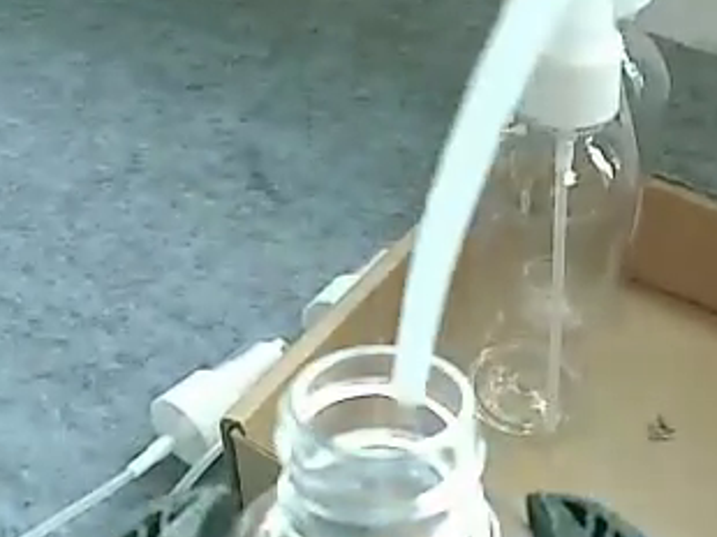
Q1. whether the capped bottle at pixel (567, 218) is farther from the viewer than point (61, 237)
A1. no

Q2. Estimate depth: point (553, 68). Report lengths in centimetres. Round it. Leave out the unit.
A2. 23

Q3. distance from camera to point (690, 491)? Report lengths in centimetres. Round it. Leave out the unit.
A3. 28

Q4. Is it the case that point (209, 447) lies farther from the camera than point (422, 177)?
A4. no

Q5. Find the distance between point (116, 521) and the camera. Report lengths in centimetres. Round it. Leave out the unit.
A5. 28

